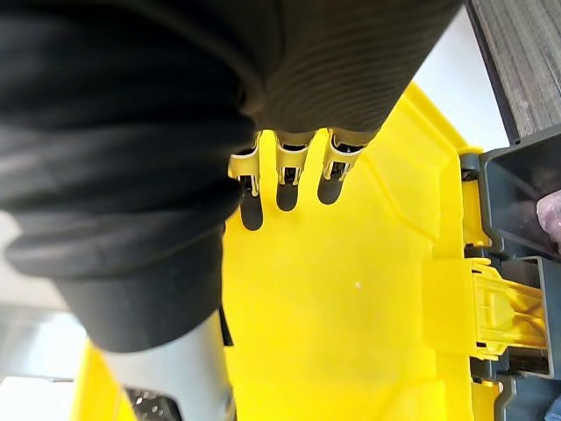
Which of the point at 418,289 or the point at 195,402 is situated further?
the point at 418,289

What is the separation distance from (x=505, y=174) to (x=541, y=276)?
11.5 centimetres

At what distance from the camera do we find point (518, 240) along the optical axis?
0.923 ft

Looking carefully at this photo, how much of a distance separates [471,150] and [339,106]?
0.322 metres

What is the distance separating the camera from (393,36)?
5.1cm

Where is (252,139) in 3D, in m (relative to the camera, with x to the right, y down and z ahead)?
(-0.005, -0.019, 0.063)

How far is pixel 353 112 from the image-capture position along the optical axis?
7.7 centimetres

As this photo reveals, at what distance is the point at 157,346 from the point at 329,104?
2.89 inches

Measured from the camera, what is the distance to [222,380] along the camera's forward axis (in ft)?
0.240

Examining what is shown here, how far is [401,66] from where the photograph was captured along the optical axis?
0.060 meters

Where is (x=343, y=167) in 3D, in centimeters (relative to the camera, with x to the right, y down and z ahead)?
(3.6, -2.8, 13.5)

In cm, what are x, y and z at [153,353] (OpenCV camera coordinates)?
(-2.7, 2.9, 5.9)

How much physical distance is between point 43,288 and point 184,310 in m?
0.157

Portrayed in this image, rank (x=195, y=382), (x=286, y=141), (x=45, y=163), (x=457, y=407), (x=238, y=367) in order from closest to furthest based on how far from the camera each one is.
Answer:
(x=45, y=163) < (x=195, y=382) < (x=286, y=141) < (x=238, y=367) < (x=457, y=407)

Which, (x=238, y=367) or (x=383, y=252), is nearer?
(x=238, y=367)

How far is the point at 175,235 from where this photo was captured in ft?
0.168

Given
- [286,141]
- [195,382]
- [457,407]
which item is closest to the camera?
[195,382]

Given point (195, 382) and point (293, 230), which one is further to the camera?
point (293, 230)

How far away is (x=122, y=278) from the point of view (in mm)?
51

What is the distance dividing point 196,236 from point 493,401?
324mm

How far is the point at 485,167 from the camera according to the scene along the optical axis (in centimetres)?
29.1

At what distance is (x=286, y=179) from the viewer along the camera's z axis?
0.495 feet
